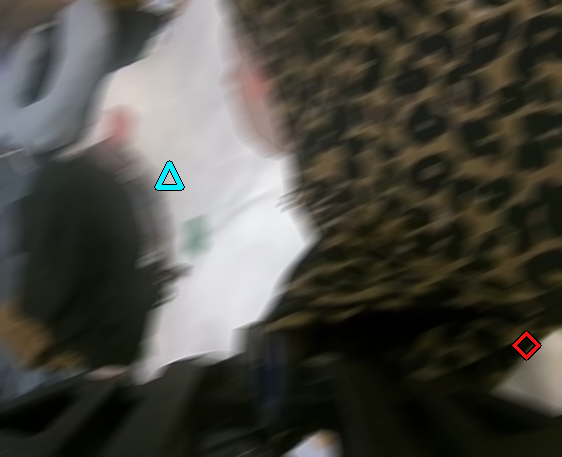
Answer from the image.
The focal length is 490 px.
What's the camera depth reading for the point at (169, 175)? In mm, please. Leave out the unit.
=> 557
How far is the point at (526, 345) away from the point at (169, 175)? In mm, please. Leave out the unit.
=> 457
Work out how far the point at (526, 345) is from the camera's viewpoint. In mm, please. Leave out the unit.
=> 178
